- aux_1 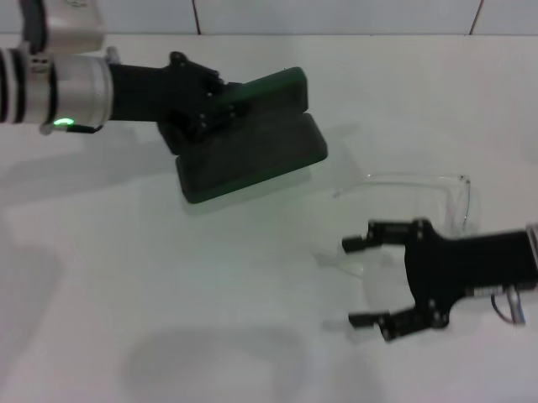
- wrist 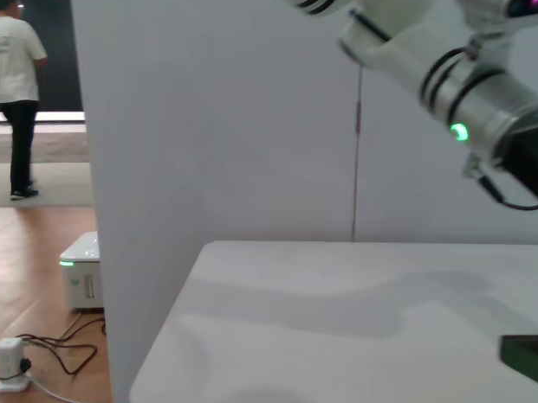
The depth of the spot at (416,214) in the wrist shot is 78.0 cm.
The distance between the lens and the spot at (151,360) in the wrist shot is 45.2 cm.
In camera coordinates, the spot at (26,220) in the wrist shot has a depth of 368.1 cm.
